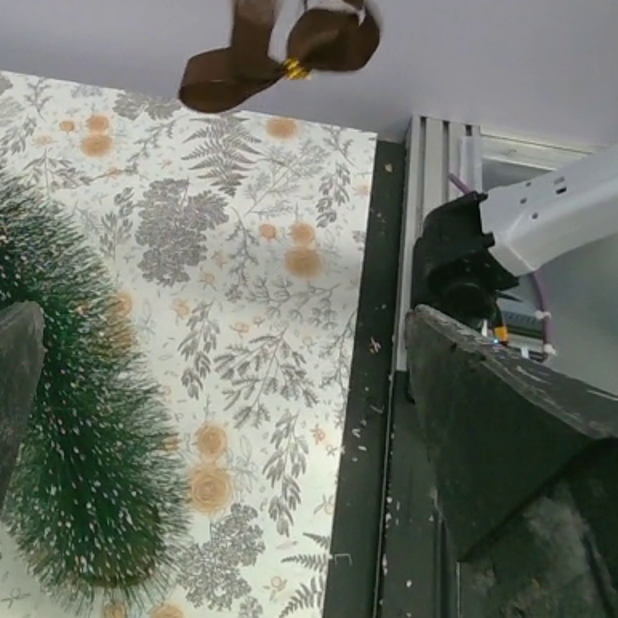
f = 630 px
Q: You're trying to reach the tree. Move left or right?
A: left
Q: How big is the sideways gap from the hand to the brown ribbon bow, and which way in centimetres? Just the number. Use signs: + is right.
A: +0.2
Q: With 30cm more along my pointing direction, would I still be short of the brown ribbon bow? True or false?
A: False
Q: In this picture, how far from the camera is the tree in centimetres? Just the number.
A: 36.9
